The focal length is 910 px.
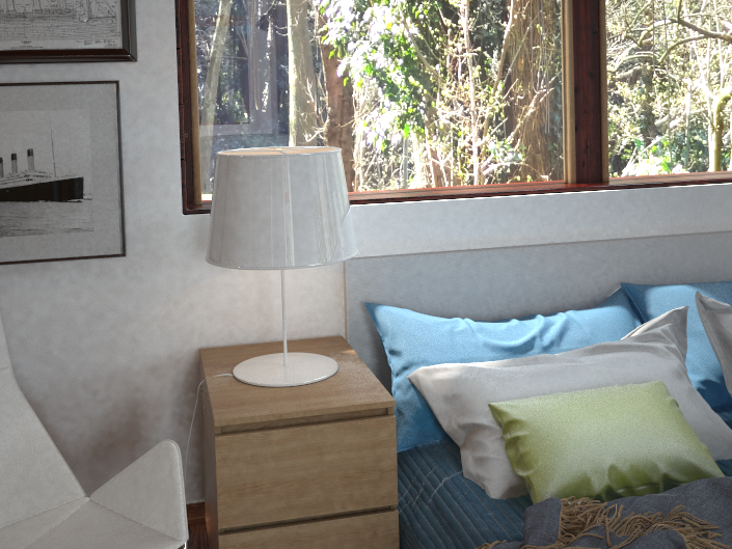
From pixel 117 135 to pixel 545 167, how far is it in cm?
140

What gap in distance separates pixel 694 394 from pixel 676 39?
131 cm

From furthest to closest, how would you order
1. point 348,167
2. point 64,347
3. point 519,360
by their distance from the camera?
point 348,167, point 64,347, point 519,360

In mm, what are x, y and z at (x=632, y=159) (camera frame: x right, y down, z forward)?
(925, -398, 3117)

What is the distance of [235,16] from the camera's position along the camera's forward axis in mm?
2712

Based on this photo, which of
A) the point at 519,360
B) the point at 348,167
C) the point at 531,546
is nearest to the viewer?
the point at 531,546

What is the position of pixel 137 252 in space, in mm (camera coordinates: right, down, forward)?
(-661, -65, 2645)

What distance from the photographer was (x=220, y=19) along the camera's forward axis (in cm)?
270

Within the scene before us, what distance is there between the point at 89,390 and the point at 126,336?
18cm

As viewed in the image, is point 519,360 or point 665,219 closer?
point 519,360

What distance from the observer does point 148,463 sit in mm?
2134

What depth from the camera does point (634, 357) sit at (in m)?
2.48

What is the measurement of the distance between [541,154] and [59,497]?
179 cm

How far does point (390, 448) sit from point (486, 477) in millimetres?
235

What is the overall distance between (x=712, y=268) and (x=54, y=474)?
2.12 metres

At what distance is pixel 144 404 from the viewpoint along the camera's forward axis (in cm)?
273

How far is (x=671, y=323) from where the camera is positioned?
8.66 feet

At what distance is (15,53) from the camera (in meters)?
2.43

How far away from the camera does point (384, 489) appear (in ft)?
7.42

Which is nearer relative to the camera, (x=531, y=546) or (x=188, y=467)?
(x=531, y=546)

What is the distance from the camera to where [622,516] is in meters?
1.96

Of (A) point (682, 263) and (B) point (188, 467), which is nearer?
(B) point (188, 467)

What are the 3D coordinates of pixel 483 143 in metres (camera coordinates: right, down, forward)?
(0.39, -0.43, 2.98)
